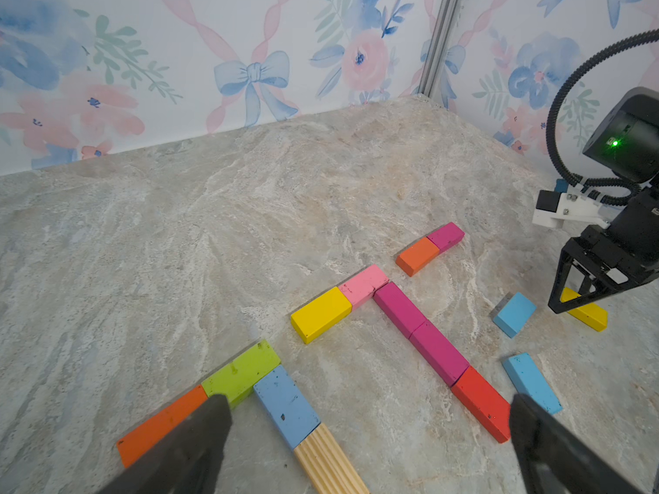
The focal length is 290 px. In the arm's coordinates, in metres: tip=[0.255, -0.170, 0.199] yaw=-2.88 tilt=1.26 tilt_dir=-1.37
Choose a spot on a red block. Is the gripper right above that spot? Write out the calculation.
Red block: at (474, 391)
Spot straight below the gripper: (330, 493)
Gap right in the image ~ 0.132 m
Gap up in the image ~ 0.072 m
Image right, in the arm's axes = (cos(yaw), sin(yaw)) = (cos(-2.88), sin(-2.88)) = (-0.966, -0.259)
Image up, in the arm's axes = (-sin(yaw), cos(yaw)) = (0.259, -0.966)
Move = gap right * image right + gap up * image up = 0.132 * (-0.966, -0.259) + 0.072 * (0.259, -0.966) = (-0.109, -0.104) m
New position = tip + move = (0.255, -0.170) + (-0.109, -0.104) = (0.146, -0.274) m
Length of the move = sqrt((-0.109)**2 + (-0.104)**2) = 0.151 m
Lined up (within 0.02 m)? 0.151 >= 0.02, so no
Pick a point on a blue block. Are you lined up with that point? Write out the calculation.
Blue block: at (290, 411)
Spot straight below the gripper: (330, 493)
Gap right in the image ~ -0.039 m
Gap up in the image ~ 0.049 m
Image right, in the arm's axes = (cos(yaw), sin(yaw)) = (cos(-2.88), sin(-2.88)) = (-0.966, -0.259)
Image up, in the arm's axes = (-sin(yaw), cos(yaw)) = (0.259, -0.966)
Move = gap right * image right + gap up * image up = -0.039 * (-0.966, -0.259) + 0.049 * (0.259, -0.966) = (0.050, -0.037) m
New position = tip + move = (0.255, -0.170) + (0.050, -0.037) = (0.305, -0.207) m
Length of the move = sqrt(0.050**2 + (-0.037)**2) = 0.062 m
Lined up (within 0.02 m)? 0.062 >= 0.02, so no
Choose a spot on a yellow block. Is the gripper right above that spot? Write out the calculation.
Yellow block: at (317, 317)
Spot straight below the gripper: (330, 493)
Gap right in the image ~ -0.027 m
Gap up in the image ~ 0.134 m
Image right, in the arm's axes = (cos(yaw), sin(yaw)) = (cos(-2.88), sin(-2.88)) = (-0.966, -0.259)
Image up, in the arm's axes = (-sin(yaw), cos(yaw)) = (0.259, -0.966)
Move = gap right * image right + gap up * image up = -0.027 * (-0.966, -0.259) + 0.134 * (0.259, -0.966) = (0.061, -0.122) m
New position = tip + move = (0.255, -0.170) + (0.061, -0.122) = (0.316, -0.292) m
Length of the move = sqrt(0.061**2 + (-0.122)**2) = 0.136 m
Lined up (within 0.02 m)? 0.136 >= 0.02, so no
